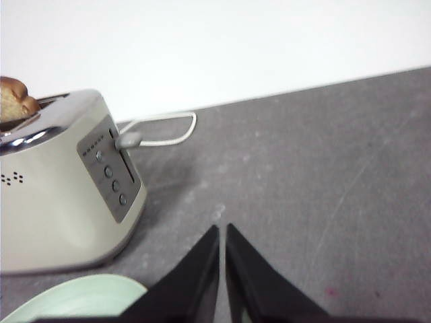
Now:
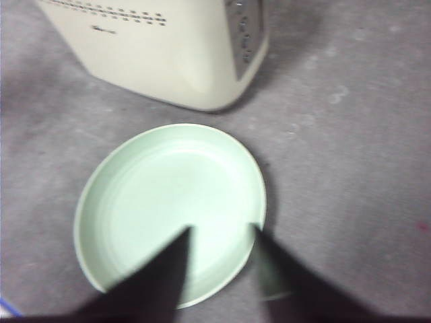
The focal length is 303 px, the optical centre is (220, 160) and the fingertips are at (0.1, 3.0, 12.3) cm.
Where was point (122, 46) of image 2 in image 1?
out of view
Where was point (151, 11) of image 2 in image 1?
[7, 171]
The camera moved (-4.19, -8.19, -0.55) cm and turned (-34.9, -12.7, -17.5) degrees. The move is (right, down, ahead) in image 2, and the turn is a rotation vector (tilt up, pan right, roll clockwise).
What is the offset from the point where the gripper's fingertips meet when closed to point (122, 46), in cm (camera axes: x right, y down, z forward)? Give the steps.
Same point in image 1: out of view, so can't triangulate
Estimated depth ≈ 32.2 cm
Right of the camera ≈ -10.3 cm
Down from the camera ≈ -12.0 cm
Offset = (right, down, depth) - fingertips = (-10.3, -12.0, 32.2) - (0.1, 3.0, 12.3) = (-10.4, -15.0, 19.9) cm
Is that point where the fingertips would close? no
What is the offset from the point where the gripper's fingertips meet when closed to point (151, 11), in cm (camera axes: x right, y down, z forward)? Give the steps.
Same point in image 1: (7, 171)
Lens distortion: small
With the camera's turn undone = (7, 171) rotated by (34.9, 12.7, 17.5) degrees = (95, -89)
Shift in y = -89 - 11 = -100 px
Pixels from centre = -89 - 160 = -249 px
Depth = (focal length × move down - pixels from centre × move ahead) / shift = (303 × (-8.19) - (-249) × (-0.55)) / (-100) = (-2481.57 - 136.95) / (-100) = -2618.52 / (-100) = 26.2 cm
Right of the camera = (x - centre x) × depth / focal length = (151 - 220) × 26.2 / 303 = -6.0 cm
Down from the camera = (y - centre y) × depth / focal length = (11 - 160) × 26.2 / 303 = -12.9 cm
Offset = (right, down, depth) - fingertips = (-6.0, -12.9, 26.2) - (0.1, 3.0, 12.3) = (-6.1, -15.9, 13.9) cm
Is that point where the fingertips would close? no
